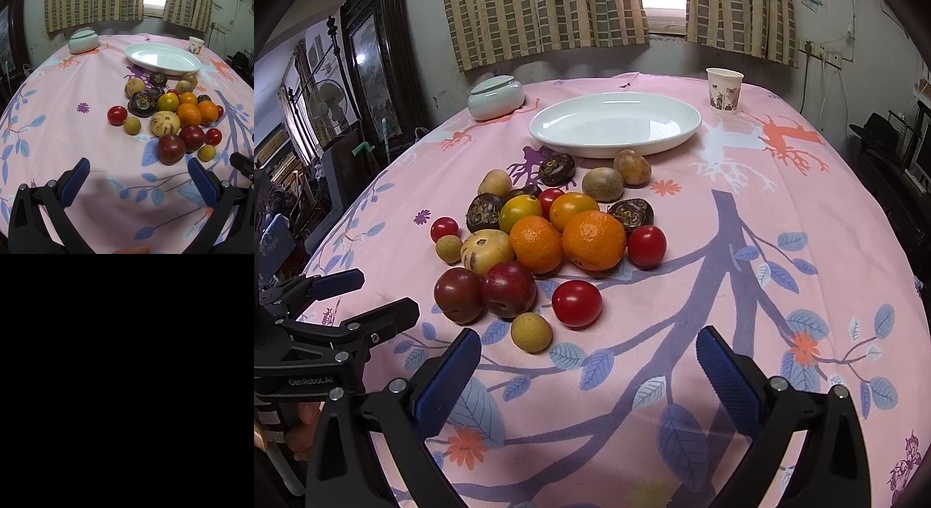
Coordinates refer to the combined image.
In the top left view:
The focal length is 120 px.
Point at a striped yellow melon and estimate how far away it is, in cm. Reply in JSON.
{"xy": [165, 123], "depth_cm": 16.8}
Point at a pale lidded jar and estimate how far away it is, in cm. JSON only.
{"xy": [83, 42], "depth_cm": 36.3}
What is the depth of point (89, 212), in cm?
10.8
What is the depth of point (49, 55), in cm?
88.2
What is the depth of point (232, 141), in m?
0.189
